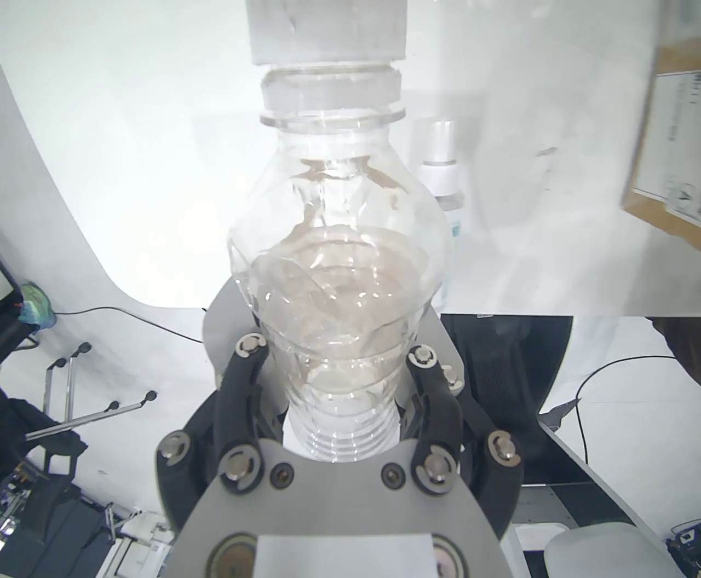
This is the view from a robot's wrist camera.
Query: Is the spot at x=454, y=553 at less than 10 centimeters from the camera?
Result: yep
Query: the spot at x=134, y=394 further from lens than the spot at x=262, y=496
Result: yep
Query: Any idea how far the spot at x=262, y=496 is from the spot at x=454, y=553? [cm] Just the number.
Result: 4.1
Query: Nearer to camera: the spot at x=265, y=349, or the spot at x=482, y=206?
Result: spot at x=265, y=349
Query: Work out how far the spot at x=126, y=351 is from the camera's viewpoint. [cm] Just the number.
Result: 142.6
Query: the depth at the spot at x=484, y=492? [cm] Just the number.
Result: 6.5
